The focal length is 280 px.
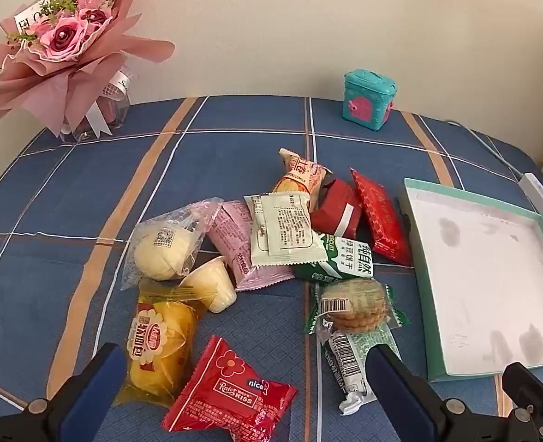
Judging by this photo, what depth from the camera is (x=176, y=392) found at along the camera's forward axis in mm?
166

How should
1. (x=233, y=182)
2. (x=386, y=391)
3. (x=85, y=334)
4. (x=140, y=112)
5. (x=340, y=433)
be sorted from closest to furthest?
(x=386, y=391)
(x=340, y=433)
(x=85, y=334)
(x=233, y=182)
(x=140, y=112)

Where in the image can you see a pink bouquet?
[70,40]

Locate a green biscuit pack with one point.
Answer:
(356, 317)

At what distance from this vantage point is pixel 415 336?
0.222m

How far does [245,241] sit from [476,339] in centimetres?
25.5

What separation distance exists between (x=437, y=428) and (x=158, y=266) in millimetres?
210

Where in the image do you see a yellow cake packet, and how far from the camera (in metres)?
[158,345], 0.174 metres

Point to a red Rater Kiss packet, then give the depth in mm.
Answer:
[229, 402], 146 mm

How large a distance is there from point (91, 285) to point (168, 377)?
14.9 centimetres

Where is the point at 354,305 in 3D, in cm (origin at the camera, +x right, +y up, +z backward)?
(6.3, -6.1, -20.1)

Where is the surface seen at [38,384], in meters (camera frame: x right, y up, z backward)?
(-0.221, -0.147, -0.167)

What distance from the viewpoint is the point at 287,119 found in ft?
1.500

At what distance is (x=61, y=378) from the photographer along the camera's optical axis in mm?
177

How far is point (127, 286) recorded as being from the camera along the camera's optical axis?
0.808 ft

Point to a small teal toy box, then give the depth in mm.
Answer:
[368, 98], 417 mm

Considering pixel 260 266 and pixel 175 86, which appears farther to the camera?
pixel 175 86

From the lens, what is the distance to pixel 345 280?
235mm

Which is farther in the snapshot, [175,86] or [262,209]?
[175,86]

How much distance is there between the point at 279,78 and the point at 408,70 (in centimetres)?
26.2

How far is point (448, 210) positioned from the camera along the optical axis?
33.1 cm

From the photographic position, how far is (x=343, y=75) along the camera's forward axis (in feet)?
1.627
